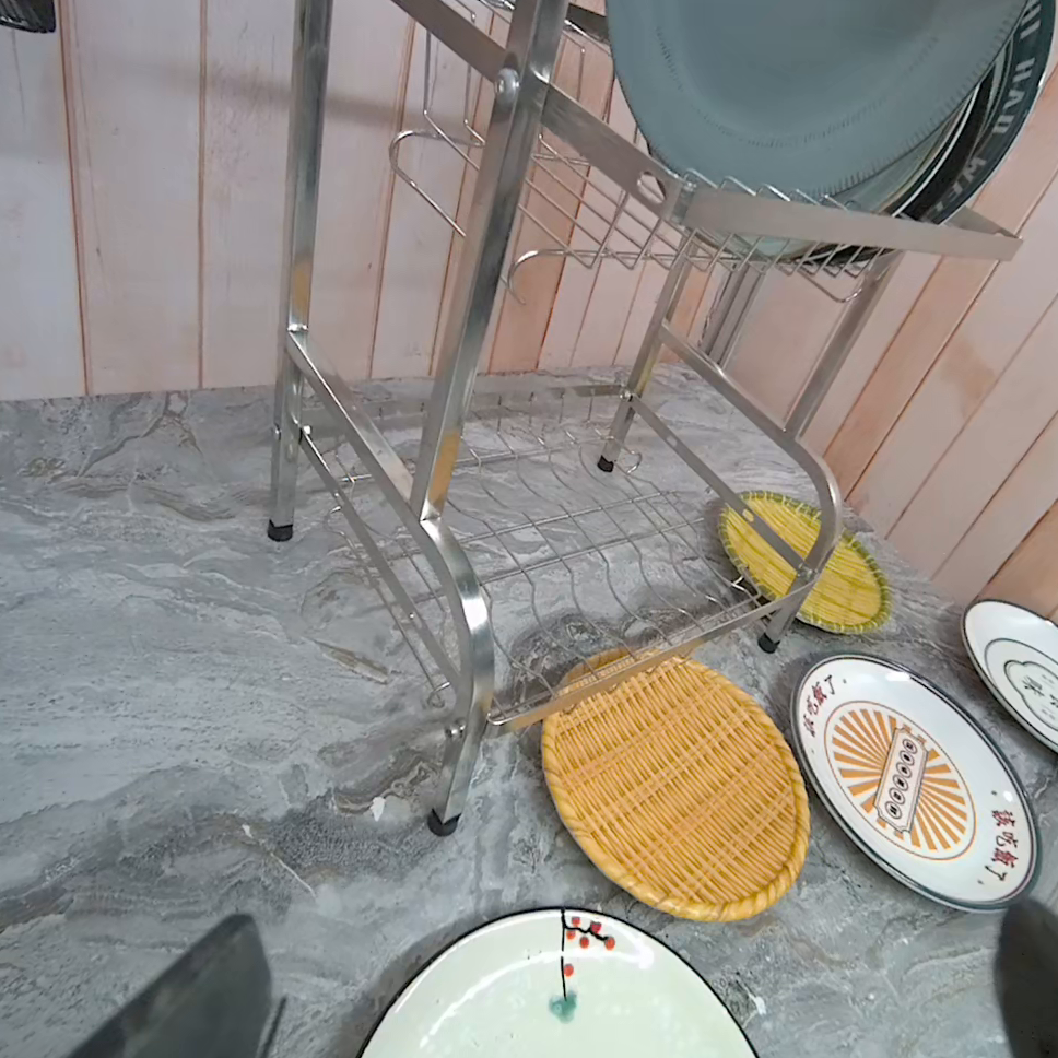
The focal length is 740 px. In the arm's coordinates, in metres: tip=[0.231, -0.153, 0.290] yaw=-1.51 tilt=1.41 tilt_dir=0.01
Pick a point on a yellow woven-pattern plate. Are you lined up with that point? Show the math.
Yellow woven-pattern plate: at (669, 768)
Spot straight below the gripper: below the image
Error right in the image ≈ 0.123 m
Error up in the image ≈ 0.248 m
Image right, in the arm's axes = (cos(yaw), sin(yaw)) = (cos(-1.51), sin(-1.51)) = (0.061, -0.998)
Image up, in the arm's axes = (-sin(yaw), cos(yaw)) = (0.998, 0.061)
Move = error right · image right + error up · image up = 0.123 · (0.061, -0.998) + 0.248 · (0.998, 0.061) = (0.255, -0.108) m
Goal = tip + move = (0.231, -0.153) + (0.255, -0.108) = (0.486, -0.261) m
Distance to move = √(0.255² + (-0.108)²) = 0.277 m
Lined up (within 0.02 m)? 0.277 ≥ 0.02, so no
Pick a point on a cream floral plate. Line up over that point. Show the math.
Cream floral plate: at (560, 1042)
Spot straight below the gripper: below the image
Error right in the image ≈ 0.063 m
Error up in the image ≈ 0.099 m
Image right, in the arm's axes = (cos(yaw), sin(yaw)) = (cos(-1.51), sin(-1.51)) = (0.061, -0.998)
Image up, in the arm's axes = (-sin(yaw), cos(yaw)) = (0.998, 0.061)
Move = error right · image right + error up · image up = 0.063 · (0.061, -0.998) + 0.099 · (0.998, 0.061) = (0.103, -0.057) m
Goal = tip + move = (0.231, -0.153) + (0.103, -0.057) = (0.334, -0.210) m
Distance to move = √(0.103² + (-0.057)²) = 0.118 m
Already lined up (within 0.02 m)? 0.118 ≥ 0.02, so no
